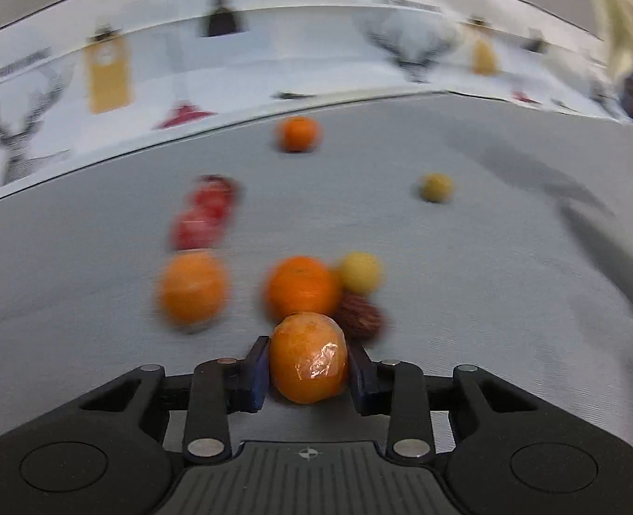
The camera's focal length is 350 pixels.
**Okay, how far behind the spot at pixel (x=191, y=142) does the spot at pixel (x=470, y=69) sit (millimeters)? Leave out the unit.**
174

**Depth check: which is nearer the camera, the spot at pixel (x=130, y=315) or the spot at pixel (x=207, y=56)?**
spot at pixel (x=130, y=315)

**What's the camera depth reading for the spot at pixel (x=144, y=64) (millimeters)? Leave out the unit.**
386

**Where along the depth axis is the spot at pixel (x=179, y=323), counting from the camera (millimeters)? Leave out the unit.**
175

